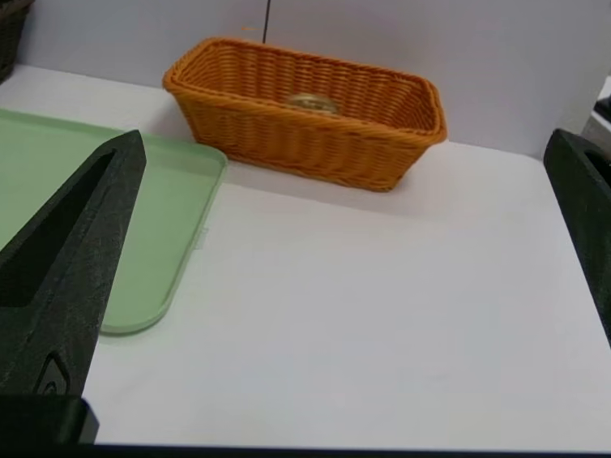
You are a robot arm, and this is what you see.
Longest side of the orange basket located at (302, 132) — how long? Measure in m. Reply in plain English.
I make the orange basket located at (302, 132) about 0.270 metres.
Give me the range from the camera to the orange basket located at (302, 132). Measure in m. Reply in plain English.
The camera is 0.523 metres from the orange basket located at (302, 132).
